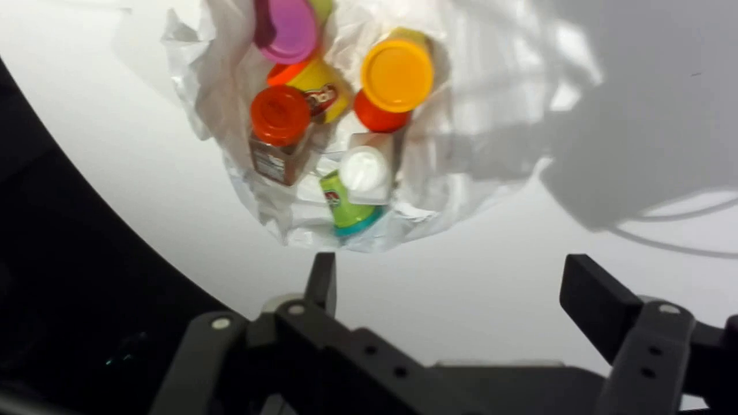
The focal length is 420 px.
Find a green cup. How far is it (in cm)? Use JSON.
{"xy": [354, 217], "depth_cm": 38.5}
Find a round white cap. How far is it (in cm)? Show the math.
Pixel: (362, 170)
Edge pixels: (339, 168), (388, 168)
Apparent size = 388 - 339 = 49 px
Actual size ≈ 3.8 cm
Depth = focal length × actual size / apparent size = 420 × 3.8 / 49 = 32.6 cm
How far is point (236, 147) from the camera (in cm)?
35.0
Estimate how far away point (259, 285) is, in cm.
60.5
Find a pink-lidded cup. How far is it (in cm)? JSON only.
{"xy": [285, 36], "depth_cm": 29.4}
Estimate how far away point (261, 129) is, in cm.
31.1
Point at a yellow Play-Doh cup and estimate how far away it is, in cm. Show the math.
Pixel: (398, 62)
Edge pixels: (361, 70), (433, 70)
Apparent size = 433 - 361 = 72 px
Actual size ≈ 4.9 cm
Depth = focal length × actual size / apparent size = 420 × 4.9 / 72 = 28.6 cm
